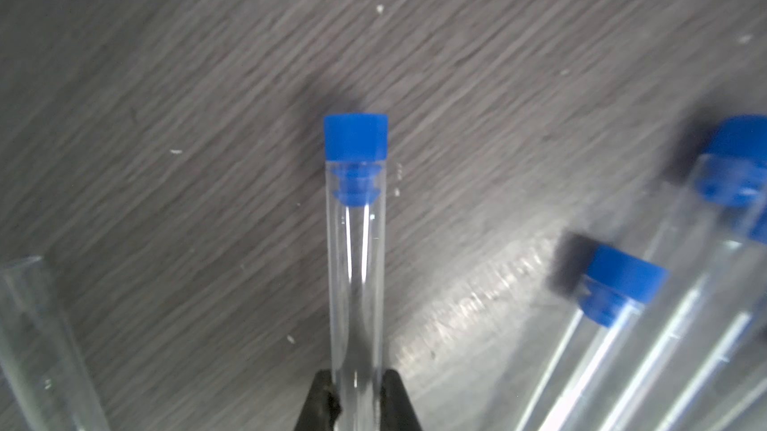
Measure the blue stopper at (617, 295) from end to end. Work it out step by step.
True span: about 2.0 cm
Edges: (604, 325), (634, 257)
Span in the image = sqrt((634 - 604)^2 + (325 - 257)^2) = 74 px
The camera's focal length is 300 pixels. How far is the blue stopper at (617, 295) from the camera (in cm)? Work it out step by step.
Depth = focal length * true span / span in the image = 300 * 2.0 / 74 = 8.1 cm
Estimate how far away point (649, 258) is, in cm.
9.4
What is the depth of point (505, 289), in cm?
9.5
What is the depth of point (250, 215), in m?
0.089
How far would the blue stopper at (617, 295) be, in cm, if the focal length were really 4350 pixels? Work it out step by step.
Depth = focal length * true span / span in the image = 4350 * 2.0 / 74 = 117.6 cm
